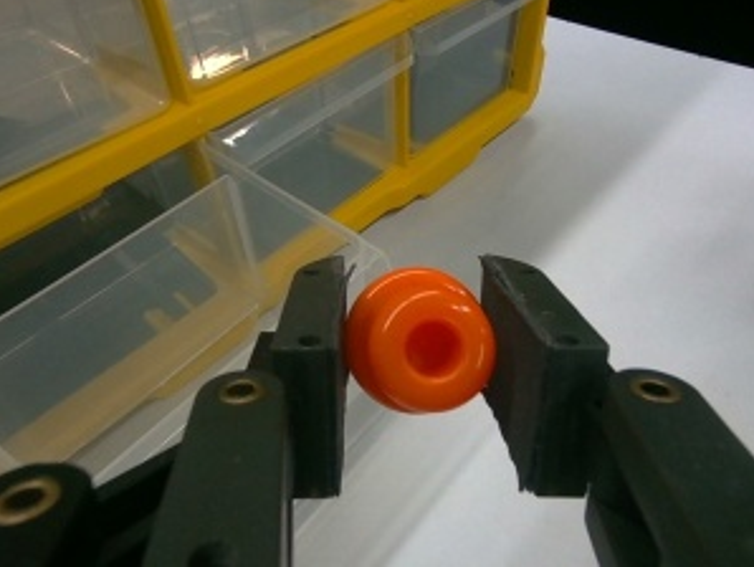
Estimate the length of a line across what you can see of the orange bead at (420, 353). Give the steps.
Actual size ≈ 2.2 cm
Edge pixels: (420, 269), (420, 411)
Size in the image = 411 - 269 = 142 px
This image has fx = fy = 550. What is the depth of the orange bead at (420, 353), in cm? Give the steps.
Distance from the camera = focal length · actual size / size in the image = 550 · 2.2 / 142 = 8.5 cm
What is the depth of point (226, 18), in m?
0.203
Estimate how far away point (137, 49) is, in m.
0.183
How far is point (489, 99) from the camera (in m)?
0.372
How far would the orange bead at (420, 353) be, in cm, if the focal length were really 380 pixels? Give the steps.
Distance from the camera = focal length · actual size / size in the image = 380 · 2.2 / 142 = 5.9 cm
